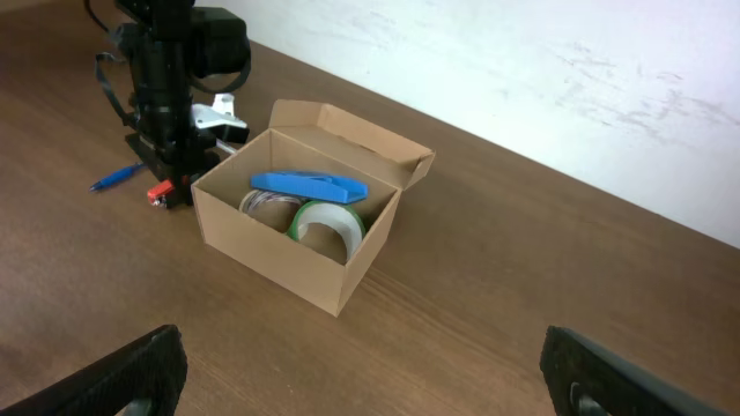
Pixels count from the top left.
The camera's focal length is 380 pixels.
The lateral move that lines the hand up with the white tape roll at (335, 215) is 4 cm to the left.
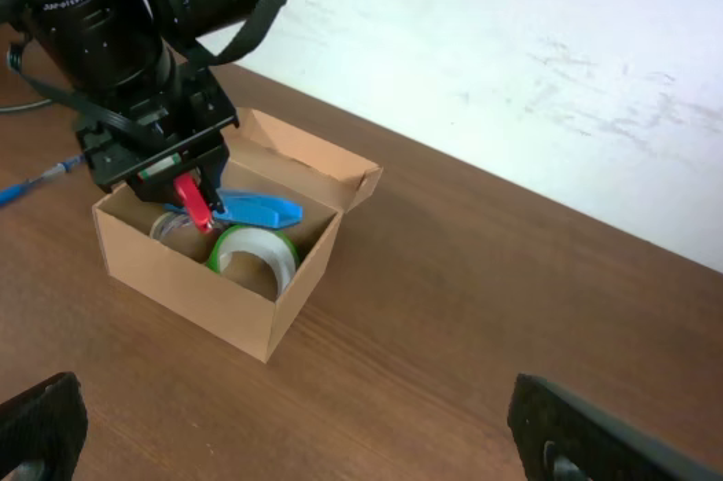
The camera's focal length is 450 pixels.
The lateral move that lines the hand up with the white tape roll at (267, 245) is 4 cm to the left.
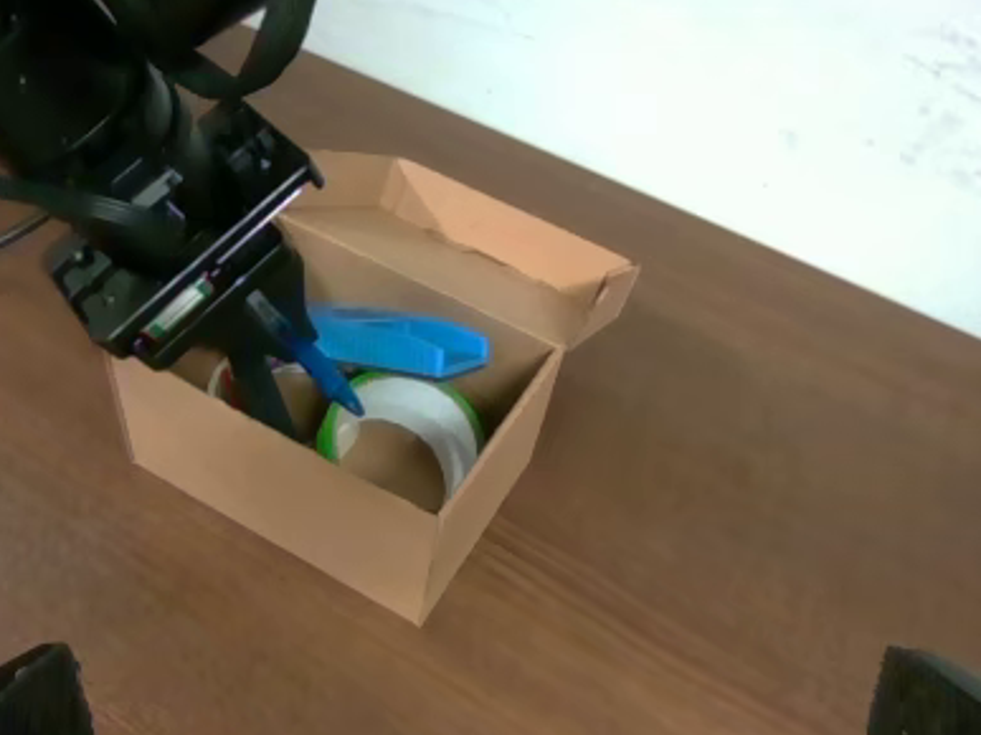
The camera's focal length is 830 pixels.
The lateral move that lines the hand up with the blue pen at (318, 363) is 8 cm to the left.
